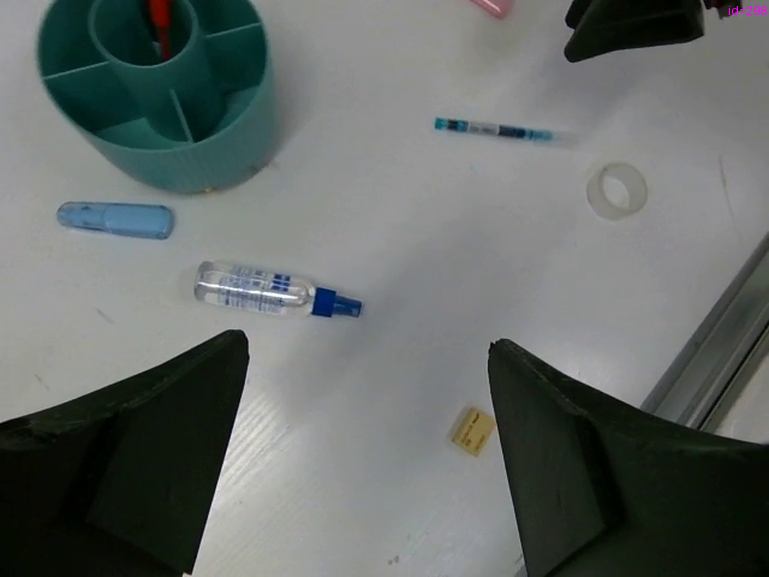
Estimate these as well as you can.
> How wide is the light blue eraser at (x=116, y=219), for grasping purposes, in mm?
25 mm
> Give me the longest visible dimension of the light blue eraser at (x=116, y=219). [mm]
89 mm
